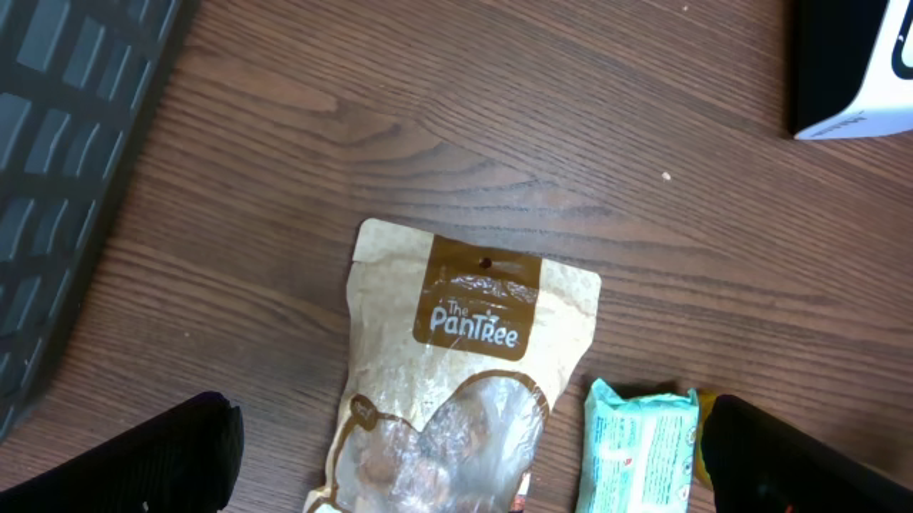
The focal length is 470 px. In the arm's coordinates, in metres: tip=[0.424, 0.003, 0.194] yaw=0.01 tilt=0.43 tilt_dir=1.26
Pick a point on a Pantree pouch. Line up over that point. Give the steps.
Pantree pouch: pixel (474, 315)
Where the gripper would land: (413, 301)
Error right in the picture ≈ 0.035 m
Error up in the picture ≈ -0.008 m
Picture right, in the arm's axes = (cos(yaw), sin(yaw)) = (cos(0.01), sin(0.01)) = (1.000, 0.010)
Picture up, in the arm's axes = (-sin(yaw), cos(yaw)) = (-0.010, 1.000)
Move = error right × picture right + error up × picture up = 0.035 × (1.000, 0.010) + (-0.008) × (-0.010, 1.000) = (0.035, -0.008) m
Goal = tip + move = (0.424, 0.003) + (0.035, -0.008) = (0.459, -0.005) m
Distance to move = √(0.035² + (-0.008)²) = 0.036 m
Lined up to begin with (within 0.02 m)? 0.036 ≥ 0.02, so no
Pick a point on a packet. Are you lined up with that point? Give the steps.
Packet: pixel (642, 429)
Where the gripper would land: (413, 301)
Error right in the picture ≈ 0.143 m
Error up in the picture ≈ -0.082 m
Picture right, in the arm's axes = (cos(yaw), sin(yaw)) = (cos(0.01), sin(0.01)) = (1.000, 0.010)
Picture up, in the arm's axes = (-sin(yaw), cos(yaw)) = (-0.010, 1.000)
Move = error right × picture right + error up × picture up = 0.143 × (1.000, 0.010) + (-0.082) × (-0.010, 1.000) = (0.144, -0.081) m
Goal = tip + move = (0.424, 0.003) + (0.144, -0.081) = (0.568, -0.078) m
Distance to move = √(0.144² + (-0.081)²) = 0.165 m
Lined up (within 0.02 m)? 0.165 ≥ 0.02, so no
